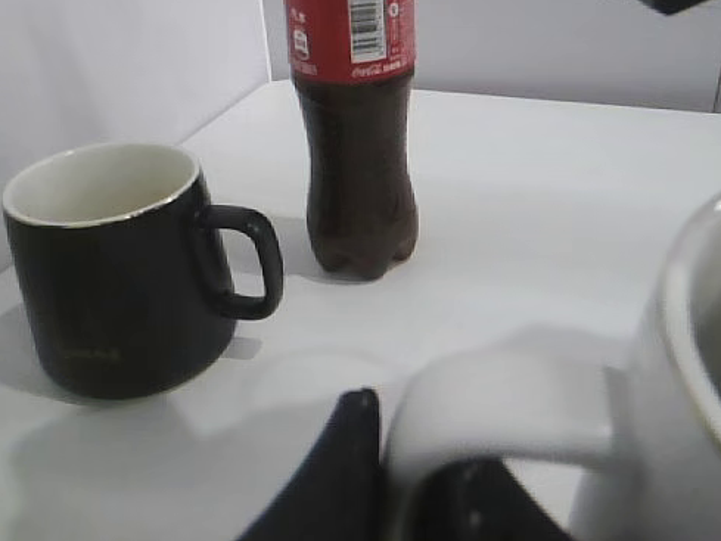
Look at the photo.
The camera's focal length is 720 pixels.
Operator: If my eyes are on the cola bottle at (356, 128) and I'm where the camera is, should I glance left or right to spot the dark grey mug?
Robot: left
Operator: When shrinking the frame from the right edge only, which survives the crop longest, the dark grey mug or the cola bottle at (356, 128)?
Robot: the dark grey mug
